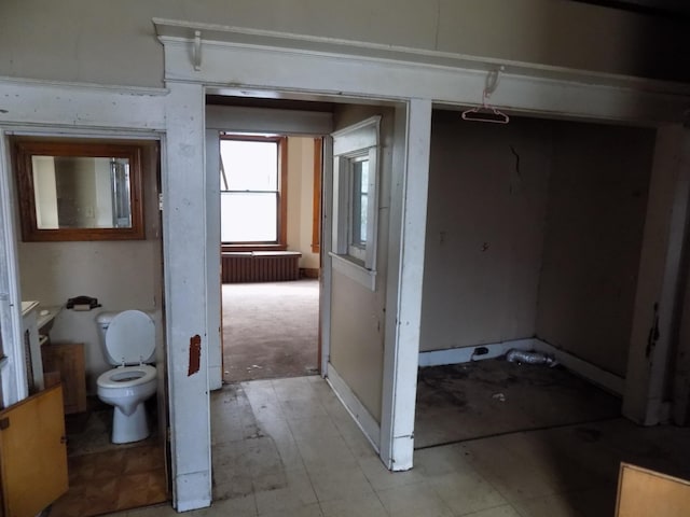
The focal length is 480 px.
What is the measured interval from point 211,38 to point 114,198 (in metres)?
1.80

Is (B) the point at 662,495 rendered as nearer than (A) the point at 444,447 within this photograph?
Yes

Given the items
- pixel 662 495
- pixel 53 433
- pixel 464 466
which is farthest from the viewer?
pixel 464 466

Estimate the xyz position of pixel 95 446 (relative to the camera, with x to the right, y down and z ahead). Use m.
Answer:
(-1.53, 1.15, 2.92)

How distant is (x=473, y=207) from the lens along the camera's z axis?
13.9 feet

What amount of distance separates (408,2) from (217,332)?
8.55ft

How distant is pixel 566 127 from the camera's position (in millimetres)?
4246

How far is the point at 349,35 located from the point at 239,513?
7.72 feet

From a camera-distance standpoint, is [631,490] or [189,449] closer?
[631,490]

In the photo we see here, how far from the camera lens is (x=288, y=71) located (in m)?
2.21

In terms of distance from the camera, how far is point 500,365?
14.3 ft

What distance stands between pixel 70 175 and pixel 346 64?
7.23 feet

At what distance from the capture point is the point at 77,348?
322 centimetres

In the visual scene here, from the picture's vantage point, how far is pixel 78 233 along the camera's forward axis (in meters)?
3.27

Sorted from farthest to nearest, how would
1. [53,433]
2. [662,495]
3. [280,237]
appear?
[280,237] → [53,433] → [662,495]

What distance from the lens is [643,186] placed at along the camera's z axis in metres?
3.60

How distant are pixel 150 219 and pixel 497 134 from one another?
295 cm

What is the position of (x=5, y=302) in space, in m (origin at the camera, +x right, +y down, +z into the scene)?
(-1.43, 0.18, 2.01)

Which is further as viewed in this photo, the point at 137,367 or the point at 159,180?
the point at 137,367

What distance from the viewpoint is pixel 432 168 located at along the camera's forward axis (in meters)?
4.04

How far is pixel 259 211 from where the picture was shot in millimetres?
8195

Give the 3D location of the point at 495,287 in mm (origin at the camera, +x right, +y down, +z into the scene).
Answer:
(1399, 266, 4430)

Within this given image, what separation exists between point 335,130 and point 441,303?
1.77 metres
